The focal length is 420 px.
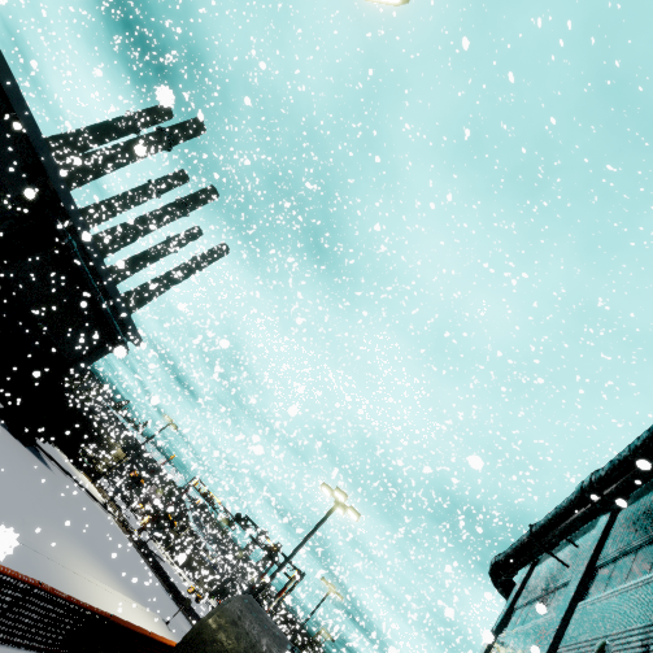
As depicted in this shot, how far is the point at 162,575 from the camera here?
38420mm

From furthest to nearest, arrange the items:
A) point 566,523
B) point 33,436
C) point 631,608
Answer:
point 33,436
point 566,523
point 631,608

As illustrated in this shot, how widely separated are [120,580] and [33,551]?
38.8 feet

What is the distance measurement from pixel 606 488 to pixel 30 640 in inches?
612

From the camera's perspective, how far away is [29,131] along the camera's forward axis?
2337 centimetres

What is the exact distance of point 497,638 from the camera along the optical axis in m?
19.0

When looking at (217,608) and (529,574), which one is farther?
(529,574)

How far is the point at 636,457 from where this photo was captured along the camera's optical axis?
11.7 meters

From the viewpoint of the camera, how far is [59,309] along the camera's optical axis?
30.7 meters

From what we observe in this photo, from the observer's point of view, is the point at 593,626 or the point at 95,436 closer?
the point at 593,626

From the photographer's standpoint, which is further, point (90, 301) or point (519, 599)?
point (90, 301)

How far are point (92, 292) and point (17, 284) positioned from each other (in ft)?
14.6

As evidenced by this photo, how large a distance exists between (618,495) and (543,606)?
8609 millimetres

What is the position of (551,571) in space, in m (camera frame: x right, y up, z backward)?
(9.98, -11.03, -18.20)

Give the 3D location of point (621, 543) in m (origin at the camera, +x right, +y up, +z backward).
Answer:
(9.56, -7.12, -13.37)

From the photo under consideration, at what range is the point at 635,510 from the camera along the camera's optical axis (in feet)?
46.2

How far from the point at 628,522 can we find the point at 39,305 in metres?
35.5

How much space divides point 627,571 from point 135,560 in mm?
33665

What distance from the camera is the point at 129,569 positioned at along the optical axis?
2652 cm

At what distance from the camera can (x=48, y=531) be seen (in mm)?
16335

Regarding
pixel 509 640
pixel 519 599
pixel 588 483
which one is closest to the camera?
pixel 588 483

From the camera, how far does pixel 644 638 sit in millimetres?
8913

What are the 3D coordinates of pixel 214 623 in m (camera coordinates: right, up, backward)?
(-1.70, -4.53, -6.03)
